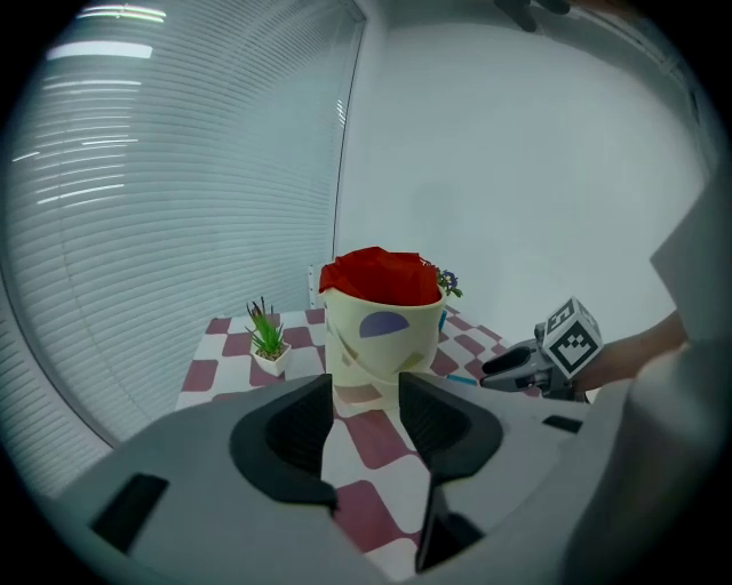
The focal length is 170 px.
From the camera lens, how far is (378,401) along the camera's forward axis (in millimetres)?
235

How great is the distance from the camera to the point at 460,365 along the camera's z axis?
1.171ft

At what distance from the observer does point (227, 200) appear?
1.193 ft

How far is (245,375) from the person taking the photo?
260mm

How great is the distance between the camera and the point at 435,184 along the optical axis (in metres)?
0.764

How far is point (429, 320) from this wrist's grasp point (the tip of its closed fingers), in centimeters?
11.0

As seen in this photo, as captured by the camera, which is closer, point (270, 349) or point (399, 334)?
point (399, 334)

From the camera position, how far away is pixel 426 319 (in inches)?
7.54

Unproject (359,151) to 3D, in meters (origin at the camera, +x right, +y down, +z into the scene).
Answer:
(-0.043, -0.789, 0.800)

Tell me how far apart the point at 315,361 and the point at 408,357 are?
0.678 ft

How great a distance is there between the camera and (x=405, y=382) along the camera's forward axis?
3.55 inches

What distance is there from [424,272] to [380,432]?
0.262 m

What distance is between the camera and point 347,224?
2.870 feet

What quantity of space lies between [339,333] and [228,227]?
0.467m

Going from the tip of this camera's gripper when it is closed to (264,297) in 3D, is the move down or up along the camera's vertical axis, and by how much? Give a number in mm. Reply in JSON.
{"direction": "up", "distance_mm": 37}

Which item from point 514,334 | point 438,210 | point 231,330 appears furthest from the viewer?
point 438,210

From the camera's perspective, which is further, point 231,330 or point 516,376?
point 231,330

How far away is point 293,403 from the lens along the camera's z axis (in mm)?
58

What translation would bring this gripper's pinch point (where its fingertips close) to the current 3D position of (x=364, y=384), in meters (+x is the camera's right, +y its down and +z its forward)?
(-0.012, 0.073, 0.111)

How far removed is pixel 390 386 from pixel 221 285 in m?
0.524

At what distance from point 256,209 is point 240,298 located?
0.290 meters

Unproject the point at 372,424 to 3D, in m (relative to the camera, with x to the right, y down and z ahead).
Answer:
(0.007, 0.196, 0.220)

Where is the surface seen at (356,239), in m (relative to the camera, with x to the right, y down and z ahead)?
(-0.065, -0.317, 0.987)

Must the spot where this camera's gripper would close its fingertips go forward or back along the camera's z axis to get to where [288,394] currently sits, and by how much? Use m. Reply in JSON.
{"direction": "back", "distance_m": 0.046}

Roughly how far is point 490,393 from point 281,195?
0.694 metres

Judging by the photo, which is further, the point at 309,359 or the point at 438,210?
the point at 438,210

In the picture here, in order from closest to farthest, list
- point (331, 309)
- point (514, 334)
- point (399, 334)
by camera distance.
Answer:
point (399, 334)
point (331, 309)
point (514, 334)
